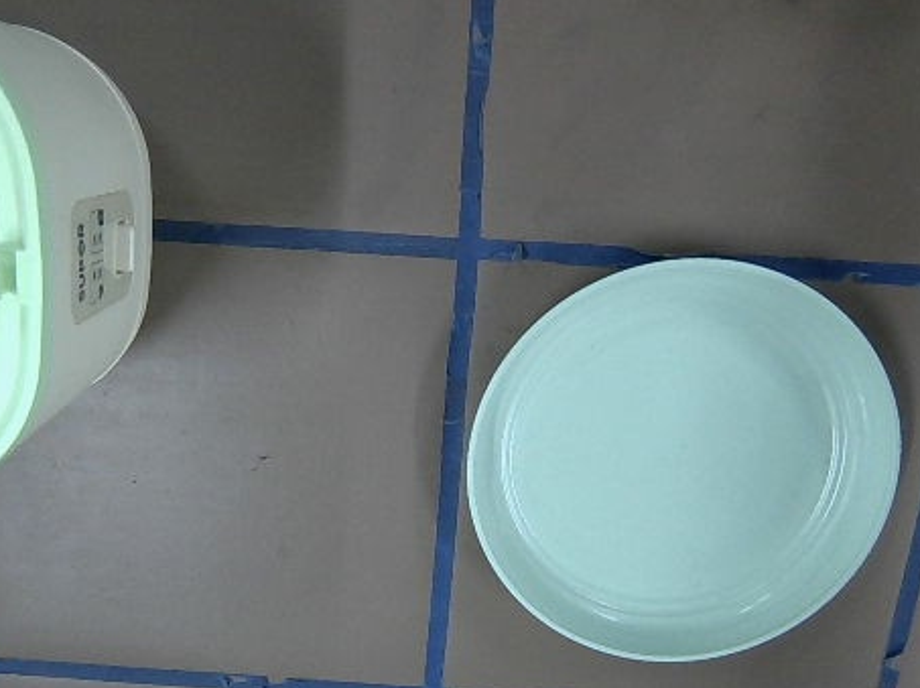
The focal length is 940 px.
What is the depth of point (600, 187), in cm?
42.6
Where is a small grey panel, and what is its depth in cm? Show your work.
Pixel: (98, 256)
Opposite edges: (103, 195), (103, 307)
Size in pixels = 307 − 195 = 112 px
Real size ≈ 4.1 cm
Distance from the camera = focal length × real size ÷ size in pixels = 940 × 4.1 ÷ 112 = 34.4 cm
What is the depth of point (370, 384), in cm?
45.6
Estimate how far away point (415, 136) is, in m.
0.422
